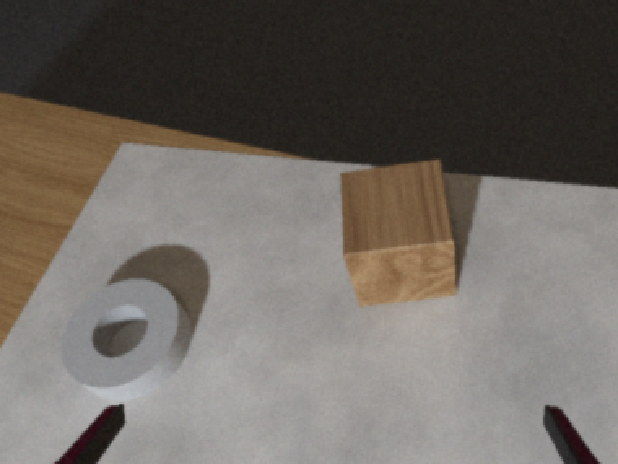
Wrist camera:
> Which of the block @ [397, 233] and pixel [386, 65] is at the greater distance from the camera? Tell me briefly.
Pixel [386, 65] is further.
> Which of pixel [407, 90] and pixel [530, 194] is at the greater distance from the camera? Tell me briefly.
Pixel [407, 90] is further.
> Which of pixel [220, 28] and pixel [472, 194] is at the greater distance from the camera? Tell me briefly.
Pixel [220, 28] is further.
> How far does the camera sit from pixel [373, 292]? In cm, please. Tell me briefly.
The depth is 33.7 centimeters.
> What's the as-the-crow-flies distance from the block @ [397, 233] to pixel [386, 65]? In cm, please. Tell me briefly.
roughly 149.6 centimeters
> Estimate the distance that separates pixel [530, 194] and pixel [220, 28]. In cm, please. Tell me briefly.
Estimated: 176.5 centimeters.
> distance from camera to pixel [31, 455]? In cm, please. Tell me briefly.
34.5 centimeters, roughly.
